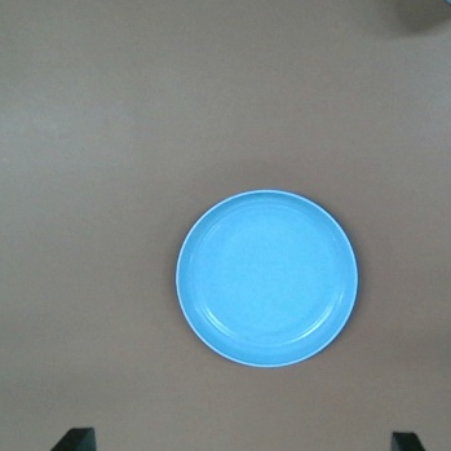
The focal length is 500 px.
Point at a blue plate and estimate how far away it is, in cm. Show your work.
Location: (268, 278)
Opposite edges: (176, 279), (358, 279)
Size in pixels = 358 − 176 = 182 px
True size ≈ 19.9 cm
Depth = focal length × true size ÷ size in pixels = 500 × 19.9 ÷ 182 = 54.7 cm
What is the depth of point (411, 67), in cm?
53.0
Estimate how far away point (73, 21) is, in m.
0.52
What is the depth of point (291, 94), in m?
0.54
